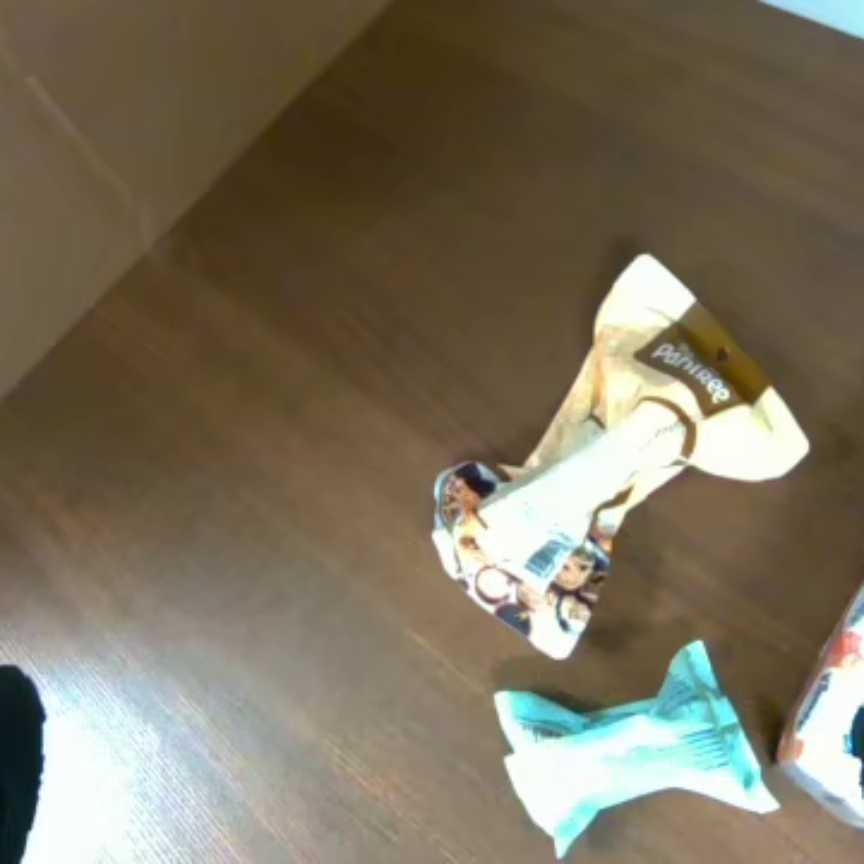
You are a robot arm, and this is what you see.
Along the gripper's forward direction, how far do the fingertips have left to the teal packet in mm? 192mm forward.
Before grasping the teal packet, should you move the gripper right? yep
